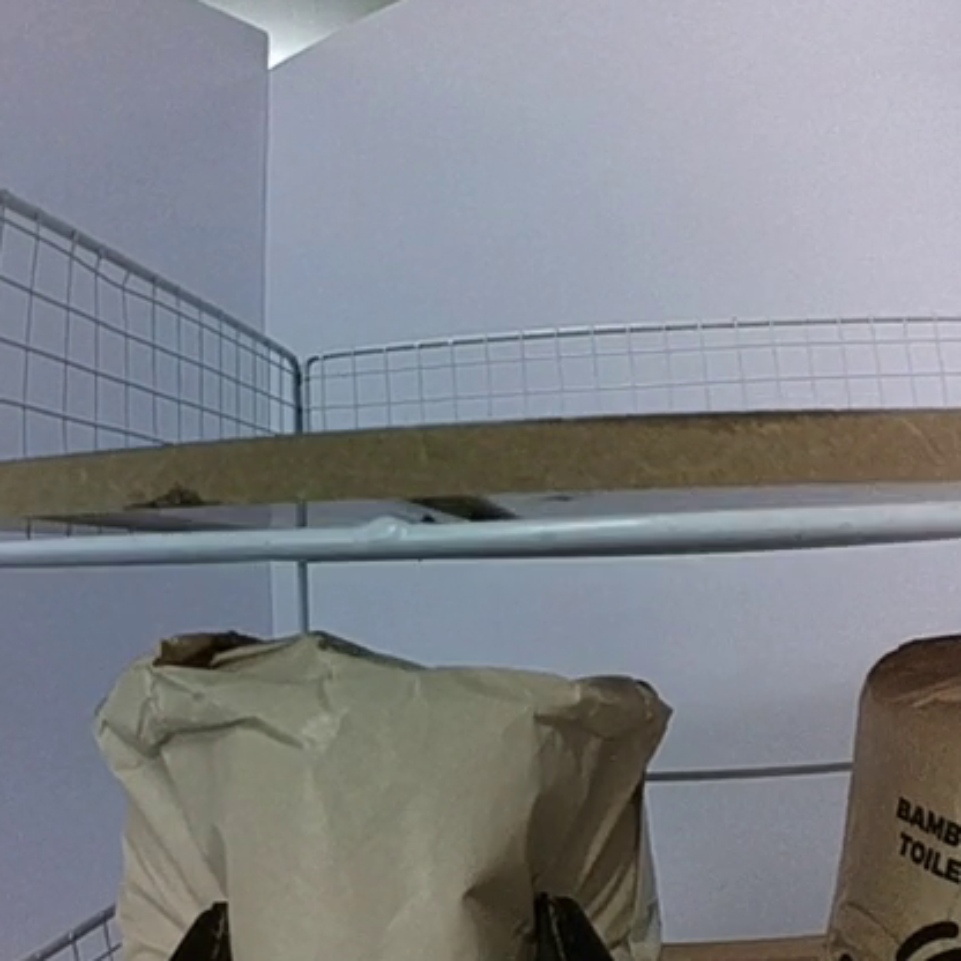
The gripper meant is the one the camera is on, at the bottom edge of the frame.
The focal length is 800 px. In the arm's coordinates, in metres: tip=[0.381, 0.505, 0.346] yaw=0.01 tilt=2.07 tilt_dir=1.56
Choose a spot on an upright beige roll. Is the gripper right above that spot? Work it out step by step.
Upright beige roll: pixel (384, 795)
Where the gripper would land: (383, 946)
Offset right in the picture ≈ 0.002 m
Offset up in the picture ≈ -0.015 m, after correcting for the viewing angle (in raw pixels, the point is above the landing spot)
Picture right, in the arm's axes = (cos(yaw), sin(yaw)) = (cos(0.01), sin(0.01)) = (1.000, 0.010)
Picture up, in the arm's axes = (-sin(yaw), cos(yaw)) = (-0.010, 1.000)
Move = offset right × picture right + offset up × picture up = 0.002 × (1.000, 0.010) + (-0.015) × (-0.010, 1.000) = (0.002, -0.015) m
Goal = tip + move = (0.381, 0.505) + (0.002, -0.015) = (0.383, 0.490) m
Length of the move = √(0.002² + (-0.015)²) = 0.015 m
Lined up (within 0.02 m)? 0.015 < 0.02, so yes
